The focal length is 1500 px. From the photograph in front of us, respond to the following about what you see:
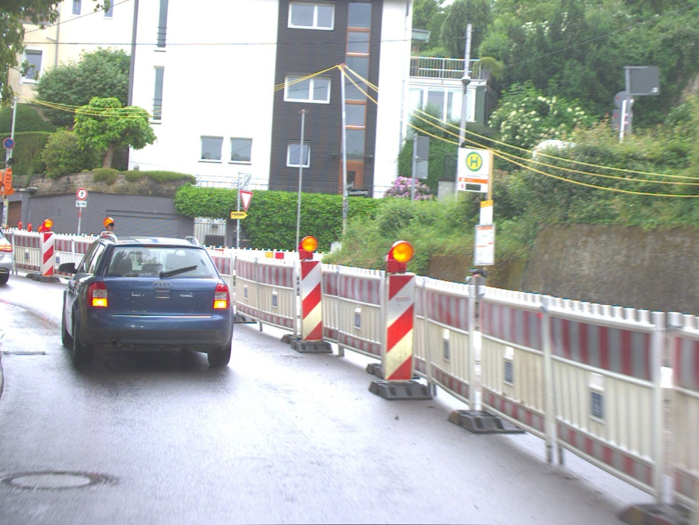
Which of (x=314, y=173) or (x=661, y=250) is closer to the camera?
(x=661, y=250)

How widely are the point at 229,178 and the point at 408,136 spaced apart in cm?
695

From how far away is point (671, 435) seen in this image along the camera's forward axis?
7839 mm

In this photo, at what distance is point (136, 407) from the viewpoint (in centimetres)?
1259

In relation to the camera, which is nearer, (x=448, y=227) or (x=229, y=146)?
(x=448, y=227)

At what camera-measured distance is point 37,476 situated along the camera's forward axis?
29.7 feet

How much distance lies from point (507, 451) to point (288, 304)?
10998 millimetres

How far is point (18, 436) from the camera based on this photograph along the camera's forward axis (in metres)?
10.6

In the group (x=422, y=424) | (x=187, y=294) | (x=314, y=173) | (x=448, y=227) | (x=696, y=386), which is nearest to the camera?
(x=696, y=386)

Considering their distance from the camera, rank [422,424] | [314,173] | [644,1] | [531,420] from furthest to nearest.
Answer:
[644,1] > [314,173] > [422,424] > [531,420]

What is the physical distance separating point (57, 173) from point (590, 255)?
31.4 m

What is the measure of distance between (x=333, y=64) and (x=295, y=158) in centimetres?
377

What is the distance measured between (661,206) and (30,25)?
47.7ft

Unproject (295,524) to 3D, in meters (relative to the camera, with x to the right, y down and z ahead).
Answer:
(-0.28, 1.33, 7.63)

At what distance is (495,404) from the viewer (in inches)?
472

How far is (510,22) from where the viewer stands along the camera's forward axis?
218ft

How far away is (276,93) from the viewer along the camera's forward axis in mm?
56559

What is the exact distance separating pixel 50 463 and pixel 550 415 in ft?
11.0

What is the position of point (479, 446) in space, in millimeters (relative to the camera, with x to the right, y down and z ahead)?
(933, 1313, 10770)

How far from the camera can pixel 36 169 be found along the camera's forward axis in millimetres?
58867

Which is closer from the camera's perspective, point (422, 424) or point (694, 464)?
point (694, 464)

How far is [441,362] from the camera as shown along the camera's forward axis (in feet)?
46.6

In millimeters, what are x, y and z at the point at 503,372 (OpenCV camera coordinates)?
(1191, 850, 11611)
